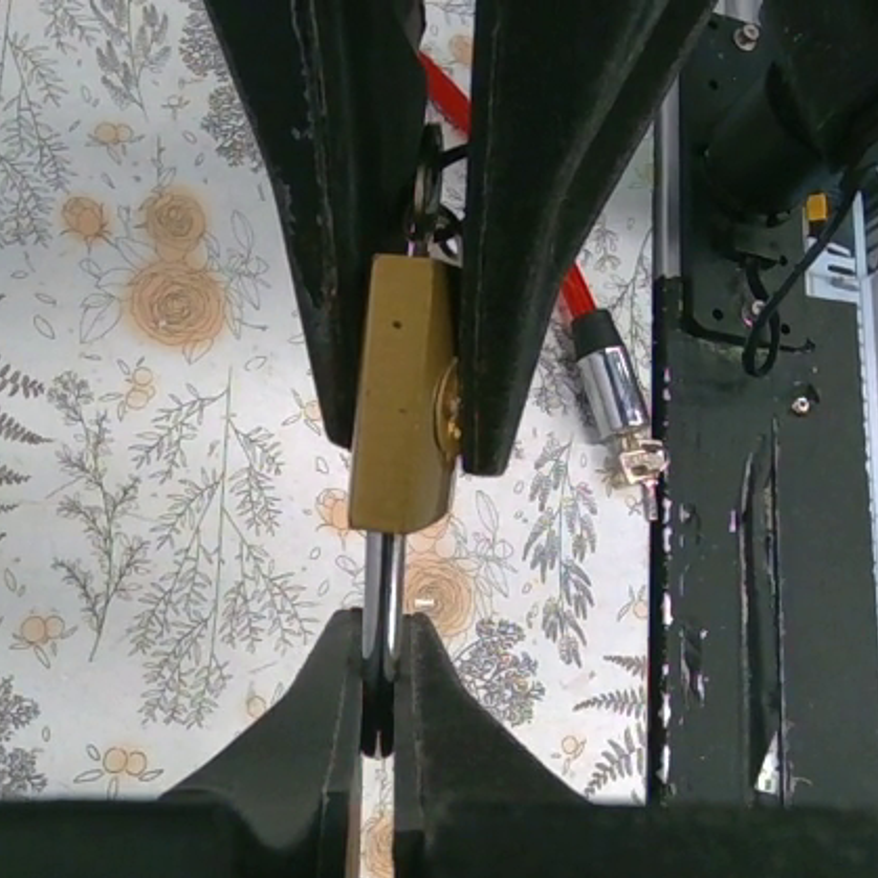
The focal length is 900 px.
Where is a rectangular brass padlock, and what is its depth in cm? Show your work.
Pixel: (407, 403)
Edges: (400, 534), (416, 258)
Apparent size = √((416 - 400)² + (534 - 258)²) = 276 px
Actual size ≈ 3.1 cm
Depth = focal length × actual size / apparent size = 900 × 3.1 / 276 = 10.1 cm
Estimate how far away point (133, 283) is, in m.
0.398
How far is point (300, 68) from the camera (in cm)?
9.0
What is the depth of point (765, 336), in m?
0.470
